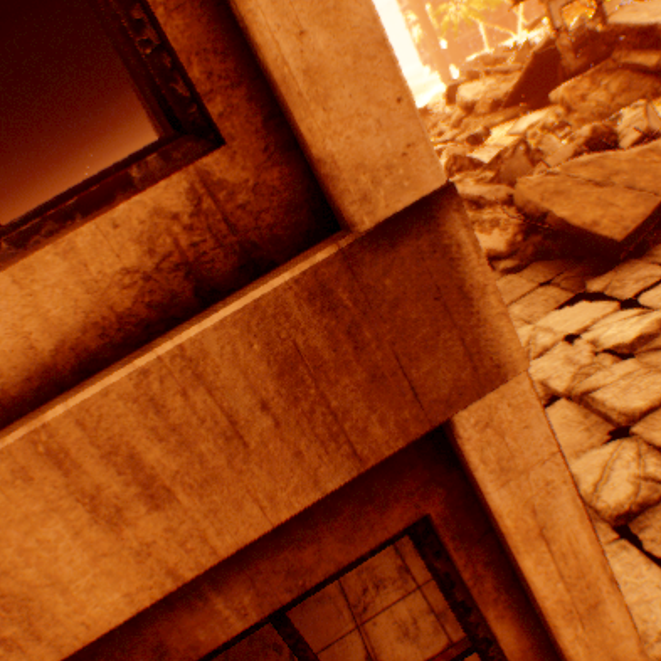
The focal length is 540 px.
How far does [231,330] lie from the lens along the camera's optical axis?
1.49 m

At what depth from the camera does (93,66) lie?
8.39 m

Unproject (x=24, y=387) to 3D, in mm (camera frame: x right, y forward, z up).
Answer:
(-877, 1504, -163)

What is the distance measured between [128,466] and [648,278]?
24.3ft

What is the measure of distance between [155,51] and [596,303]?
7018mm

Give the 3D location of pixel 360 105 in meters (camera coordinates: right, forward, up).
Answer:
(0.08, 1.43, 0.60)

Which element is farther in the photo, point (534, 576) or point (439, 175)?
point (534, 576)

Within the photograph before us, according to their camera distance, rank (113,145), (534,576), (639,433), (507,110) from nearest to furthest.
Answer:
1. (534,576)
2. (639,433)
3. (113,145)
4. (507,110)

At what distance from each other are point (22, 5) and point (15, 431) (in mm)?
5690

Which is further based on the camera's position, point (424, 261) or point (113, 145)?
point (113, 145)

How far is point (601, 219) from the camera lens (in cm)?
772

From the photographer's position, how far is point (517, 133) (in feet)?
61.1

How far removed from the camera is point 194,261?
1.54 metres

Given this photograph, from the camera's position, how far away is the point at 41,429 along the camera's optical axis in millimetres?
1418

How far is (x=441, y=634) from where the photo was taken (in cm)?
380

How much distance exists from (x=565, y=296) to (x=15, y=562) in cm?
793

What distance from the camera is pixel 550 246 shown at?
9265mm

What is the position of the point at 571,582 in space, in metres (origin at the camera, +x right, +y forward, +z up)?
(0.90, 2.08, -0.95)

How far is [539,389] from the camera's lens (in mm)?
6191

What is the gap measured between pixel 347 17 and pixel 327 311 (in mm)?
768

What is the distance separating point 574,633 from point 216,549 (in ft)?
4.88

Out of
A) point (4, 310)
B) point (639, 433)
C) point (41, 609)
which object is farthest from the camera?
point (639, 433)

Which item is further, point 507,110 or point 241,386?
point 507,110
